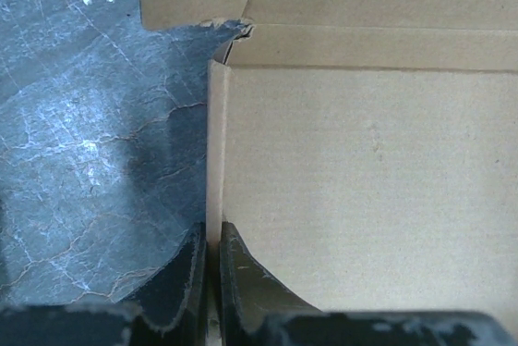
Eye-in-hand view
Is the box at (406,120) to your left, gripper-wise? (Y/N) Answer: N
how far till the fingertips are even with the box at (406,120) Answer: 3.3 cm
